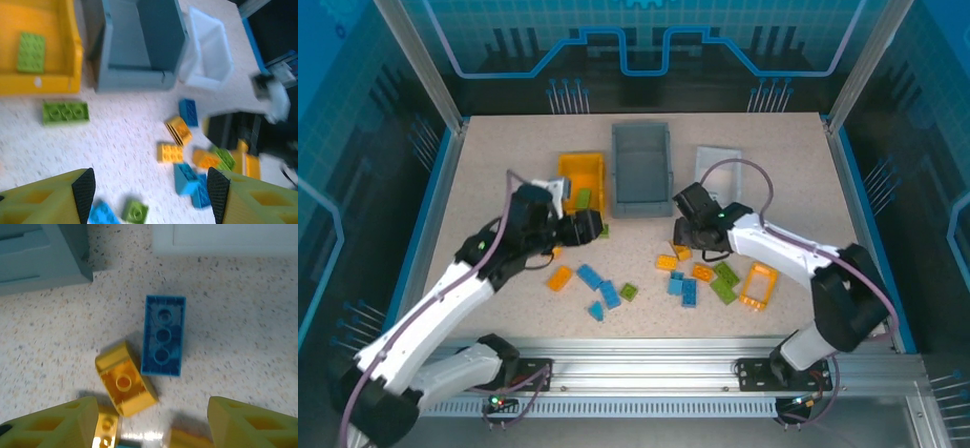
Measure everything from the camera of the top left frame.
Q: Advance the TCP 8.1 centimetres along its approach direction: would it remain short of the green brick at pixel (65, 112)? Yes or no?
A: Yes
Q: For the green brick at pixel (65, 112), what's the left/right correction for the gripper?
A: 12.9 centimetres to the left
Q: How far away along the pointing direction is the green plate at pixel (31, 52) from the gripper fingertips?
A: About 20.7 centimetres
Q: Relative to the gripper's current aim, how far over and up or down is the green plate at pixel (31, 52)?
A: 17.9 centimetres to the left, 3.0 centimetres up
